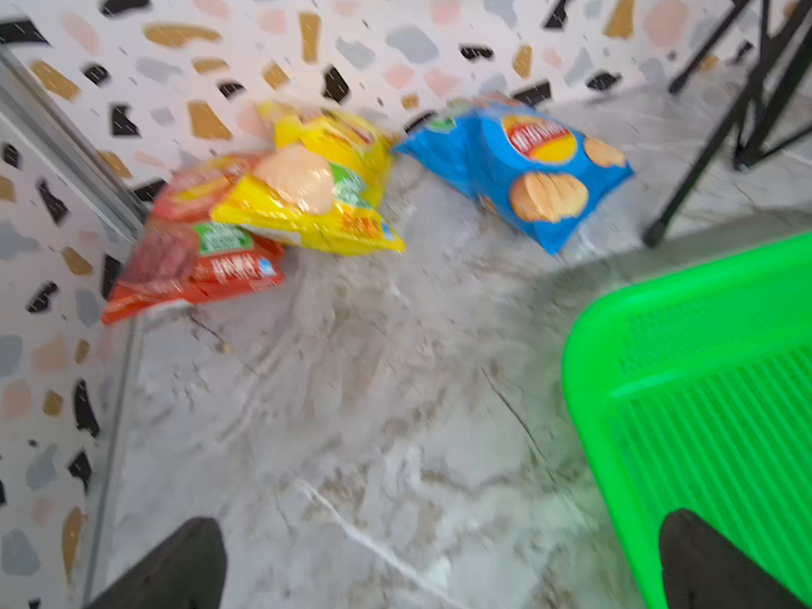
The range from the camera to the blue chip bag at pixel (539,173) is forty centimetres.
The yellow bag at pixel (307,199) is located thirty-three centimetres from the end effector's fingertips.
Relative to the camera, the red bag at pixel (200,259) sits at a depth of thirty-nine centimetres.
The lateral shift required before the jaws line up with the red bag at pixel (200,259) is twenty-one centimetres left.
